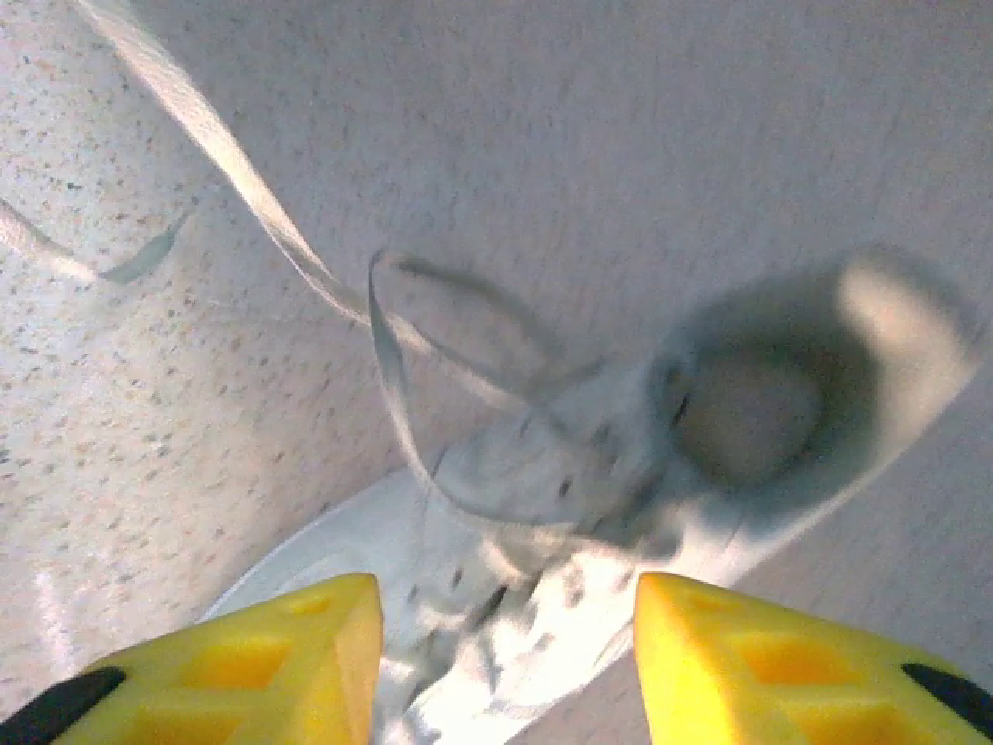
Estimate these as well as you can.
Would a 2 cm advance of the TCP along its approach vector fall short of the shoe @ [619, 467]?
Yep.

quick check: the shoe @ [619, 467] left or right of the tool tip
Right.

